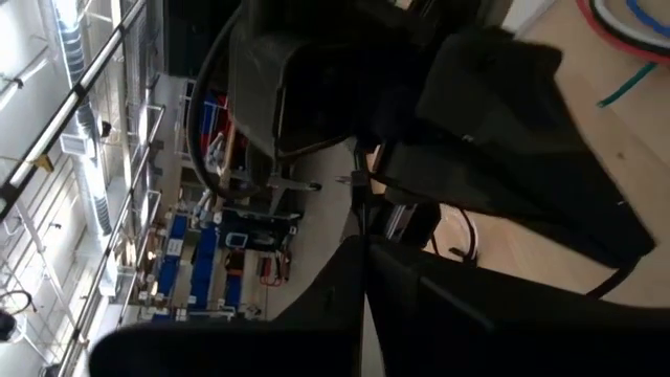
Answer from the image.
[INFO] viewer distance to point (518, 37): 34.9 centimeters
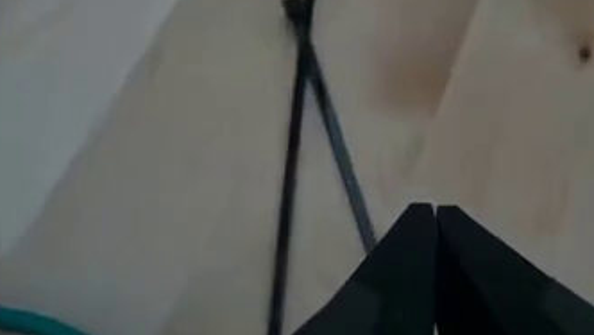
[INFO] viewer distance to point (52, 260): 15.9 centimeters
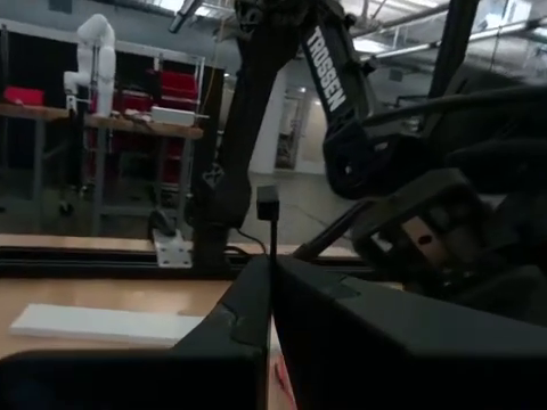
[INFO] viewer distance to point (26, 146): 300.7 centimeters
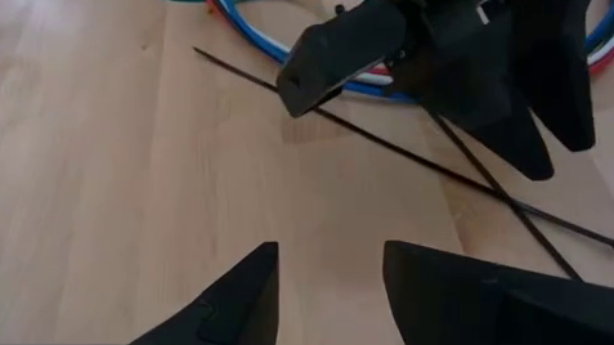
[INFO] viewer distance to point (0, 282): 22.6 centimeters
